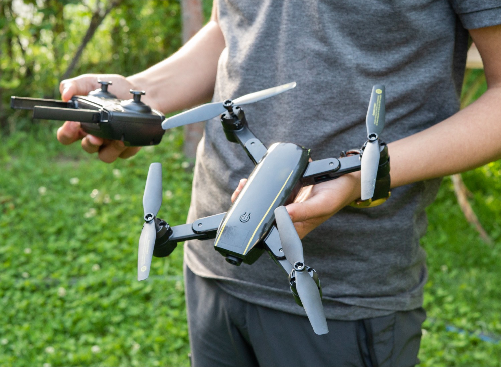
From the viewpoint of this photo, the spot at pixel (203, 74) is 0.951 metres away.
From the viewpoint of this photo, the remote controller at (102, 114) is 0.837 metres away.
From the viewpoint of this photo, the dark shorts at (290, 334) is 0.828 metres away.
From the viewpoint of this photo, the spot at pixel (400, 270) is 0.842 metres away.
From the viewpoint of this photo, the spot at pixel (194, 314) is 0.905 metres away.
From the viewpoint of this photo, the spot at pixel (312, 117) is 0.820 metres away.
